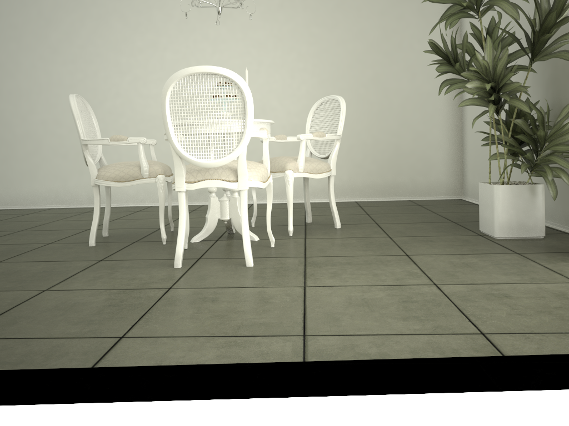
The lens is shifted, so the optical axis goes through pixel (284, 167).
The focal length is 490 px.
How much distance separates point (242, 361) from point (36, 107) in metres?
5.45

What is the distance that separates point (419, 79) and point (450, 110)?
505 mm

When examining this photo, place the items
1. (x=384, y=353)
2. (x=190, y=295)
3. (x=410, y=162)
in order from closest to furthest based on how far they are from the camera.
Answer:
(x=384, y=353) < (x=190, y=295) < (x=410, y=162)

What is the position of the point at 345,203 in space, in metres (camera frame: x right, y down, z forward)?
(0.69, 0.42, 5.52)

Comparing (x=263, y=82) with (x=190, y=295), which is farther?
(x=263, y=82)

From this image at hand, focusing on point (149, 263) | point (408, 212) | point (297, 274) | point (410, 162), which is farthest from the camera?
point (410, 162)

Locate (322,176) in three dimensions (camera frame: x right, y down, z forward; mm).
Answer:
(286, 75, 3685)

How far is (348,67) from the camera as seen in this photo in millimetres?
5721

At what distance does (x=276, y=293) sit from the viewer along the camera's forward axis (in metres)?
2.13

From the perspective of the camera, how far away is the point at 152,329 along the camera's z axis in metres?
1.73

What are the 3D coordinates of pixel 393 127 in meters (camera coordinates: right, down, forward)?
(1.27, -0.45, 5.72)

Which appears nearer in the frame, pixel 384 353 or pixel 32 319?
pixel 384 353

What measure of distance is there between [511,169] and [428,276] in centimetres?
153

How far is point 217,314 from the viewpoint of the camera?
1871mm

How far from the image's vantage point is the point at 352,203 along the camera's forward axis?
5499 mm

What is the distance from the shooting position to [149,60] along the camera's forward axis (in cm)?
582

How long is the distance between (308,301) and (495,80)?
1950 millimetres

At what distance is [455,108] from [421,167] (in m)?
0.79

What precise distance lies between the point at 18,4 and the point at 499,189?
18.7 feet

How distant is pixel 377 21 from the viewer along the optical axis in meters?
5.68

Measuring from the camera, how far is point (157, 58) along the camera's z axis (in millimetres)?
5814

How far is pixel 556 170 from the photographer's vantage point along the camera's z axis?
3.13 meters
